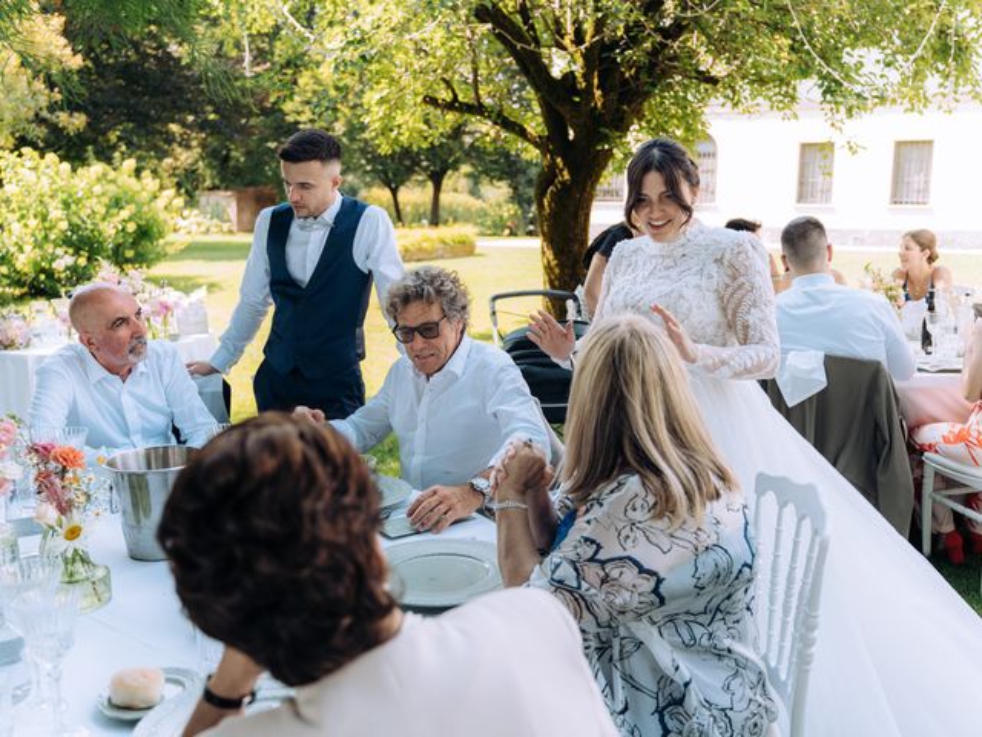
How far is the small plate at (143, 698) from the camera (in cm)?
134.3
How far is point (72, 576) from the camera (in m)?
1.651
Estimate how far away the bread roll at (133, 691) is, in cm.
130.8
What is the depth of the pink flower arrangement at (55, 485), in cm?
166.0
